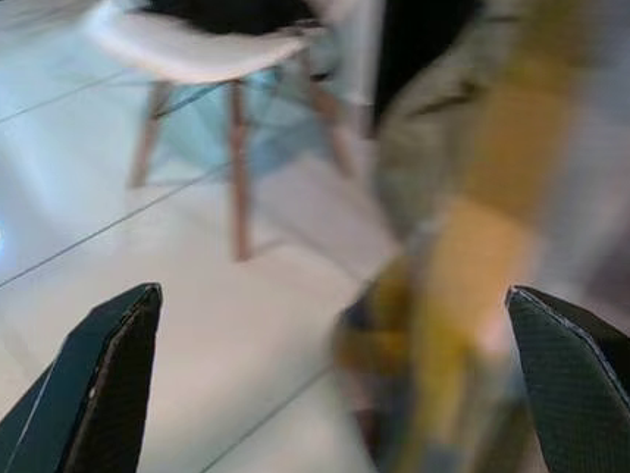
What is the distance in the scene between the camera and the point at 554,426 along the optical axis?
0.311ft

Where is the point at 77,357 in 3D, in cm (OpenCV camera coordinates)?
(-3.3, 1.7, 8.2)

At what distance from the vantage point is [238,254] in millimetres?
1160

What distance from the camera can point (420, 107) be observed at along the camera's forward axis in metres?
1.023

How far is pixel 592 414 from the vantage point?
8.6 cm

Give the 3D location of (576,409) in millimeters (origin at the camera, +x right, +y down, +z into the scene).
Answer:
(39, 25, 89)

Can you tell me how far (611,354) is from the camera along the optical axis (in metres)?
0.088

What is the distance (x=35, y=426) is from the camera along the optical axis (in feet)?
0.235

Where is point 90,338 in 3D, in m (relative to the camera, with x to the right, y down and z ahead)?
(-0.033, 0.015, 0.086)

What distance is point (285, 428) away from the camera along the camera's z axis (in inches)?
36.26

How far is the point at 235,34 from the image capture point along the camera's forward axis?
3.209 ft

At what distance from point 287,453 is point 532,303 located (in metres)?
0.856

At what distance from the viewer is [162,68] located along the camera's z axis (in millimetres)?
915
